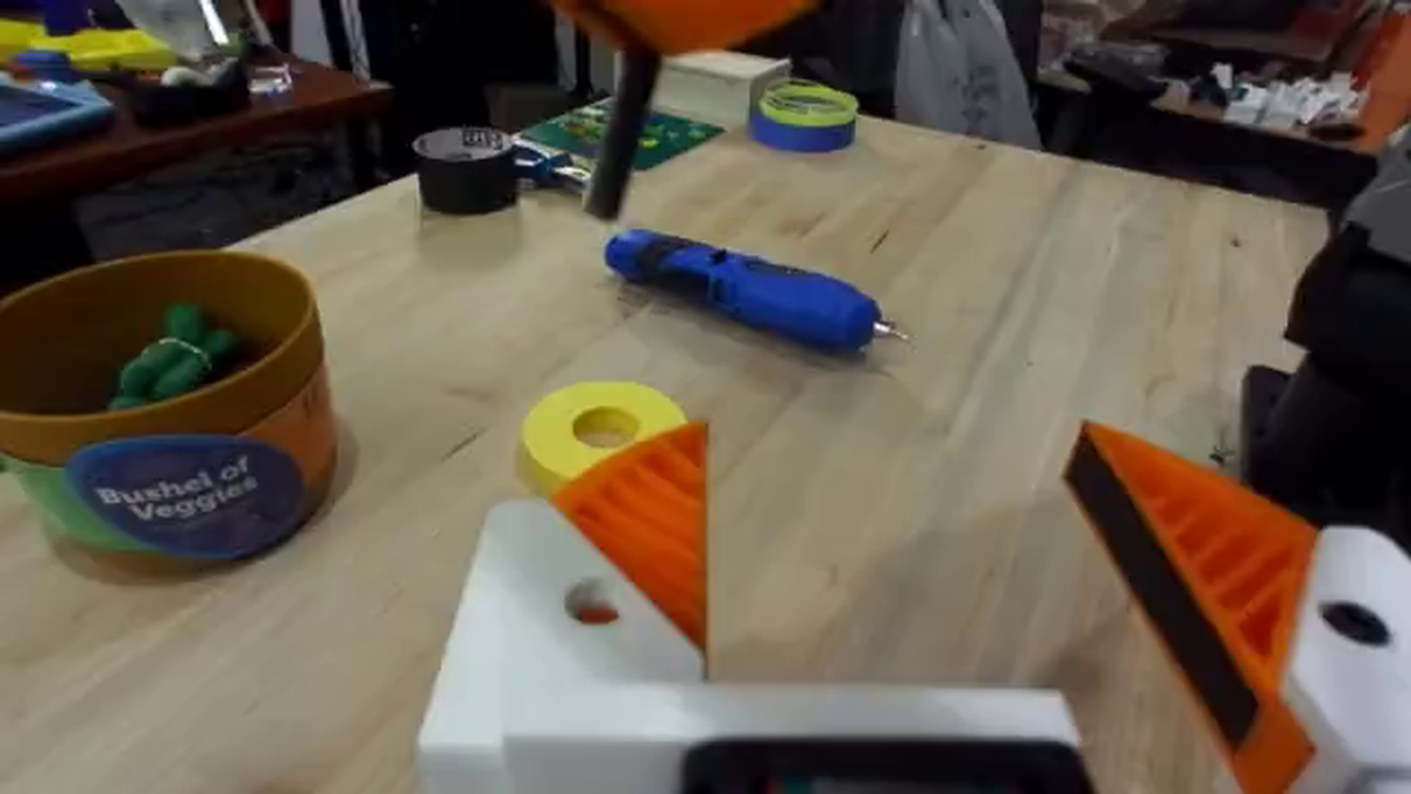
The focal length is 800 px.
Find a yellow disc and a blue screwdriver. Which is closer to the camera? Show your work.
Yellow disc: pixel (600, 424), depth ≈ 45.1 cm
Blue screwdriver: pixel (750, 287), depth ≈ 53.4 cm
Compare the depths: 45.1 < 53.4
Answer: yellow disc
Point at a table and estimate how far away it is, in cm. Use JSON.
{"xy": [1037, 287], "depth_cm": 62.5}
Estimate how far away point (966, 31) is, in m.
1.290
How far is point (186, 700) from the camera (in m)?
0.309
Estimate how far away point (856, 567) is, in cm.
38.0
